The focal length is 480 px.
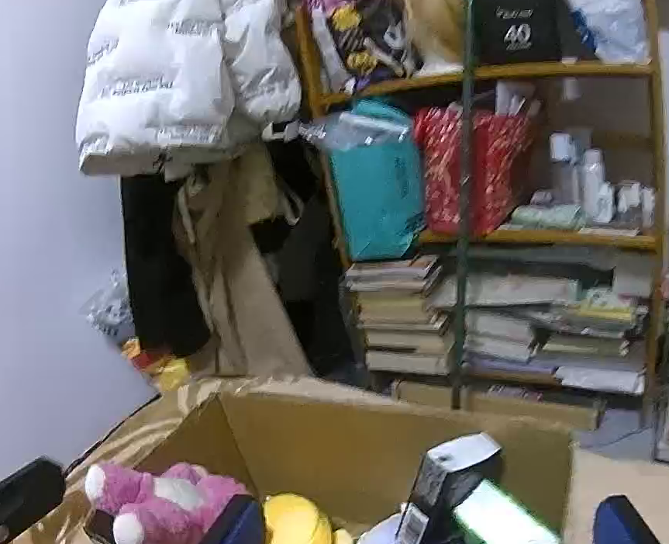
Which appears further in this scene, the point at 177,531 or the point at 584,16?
the point at 584,16

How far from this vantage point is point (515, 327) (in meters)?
0.964

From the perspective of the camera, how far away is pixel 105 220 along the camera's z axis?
1.208 meters

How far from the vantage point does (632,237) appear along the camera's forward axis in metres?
0.753

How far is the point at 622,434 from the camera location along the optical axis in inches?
33.27

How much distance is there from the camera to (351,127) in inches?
36.95

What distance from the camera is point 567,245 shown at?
0.886 m

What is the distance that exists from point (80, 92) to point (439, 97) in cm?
95.1

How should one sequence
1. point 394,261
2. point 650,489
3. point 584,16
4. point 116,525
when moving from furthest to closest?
point 394,261 → point 584,16 → point 650,489 → point 116,525

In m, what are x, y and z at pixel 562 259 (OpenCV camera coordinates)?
(0.464, -0.039, 0.911)

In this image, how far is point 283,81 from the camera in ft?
3.055

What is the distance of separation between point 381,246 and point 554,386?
0.497 meters

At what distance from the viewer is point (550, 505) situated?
0.233 meters

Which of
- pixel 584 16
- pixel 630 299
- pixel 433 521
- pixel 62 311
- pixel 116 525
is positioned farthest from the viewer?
pixel 62 311

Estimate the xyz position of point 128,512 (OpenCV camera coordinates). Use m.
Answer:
(-0.105, 0.107, 0.194)

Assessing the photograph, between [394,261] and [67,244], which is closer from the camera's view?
[394,261]

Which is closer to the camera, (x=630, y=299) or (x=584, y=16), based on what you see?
(x=584, y=16)

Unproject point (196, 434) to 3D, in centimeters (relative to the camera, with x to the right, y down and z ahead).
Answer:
(-9.9, 10.6, 30.9)

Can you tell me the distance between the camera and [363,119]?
937 mm

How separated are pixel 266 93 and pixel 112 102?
307mm

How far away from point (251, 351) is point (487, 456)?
1037 millimetres

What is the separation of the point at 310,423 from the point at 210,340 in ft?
3.026

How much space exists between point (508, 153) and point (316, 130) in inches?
14.82
